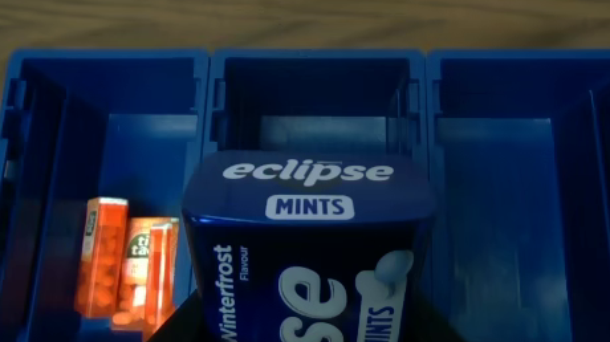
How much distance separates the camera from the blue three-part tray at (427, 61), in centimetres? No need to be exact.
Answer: 19 cm, roughly.
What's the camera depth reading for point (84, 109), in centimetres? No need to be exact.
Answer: Maybe 26 cm.
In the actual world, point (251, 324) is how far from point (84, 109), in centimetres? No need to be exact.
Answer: Estimated: 23 cm.
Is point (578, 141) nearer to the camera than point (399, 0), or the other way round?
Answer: Point (578, 141), I think.
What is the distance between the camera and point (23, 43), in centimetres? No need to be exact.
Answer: 31 cm, roughly.
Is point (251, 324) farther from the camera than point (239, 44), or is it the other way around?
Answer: Point (239, 44) is further away.
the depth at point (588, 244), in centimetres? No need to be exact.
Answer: Estimated at 22 cm.
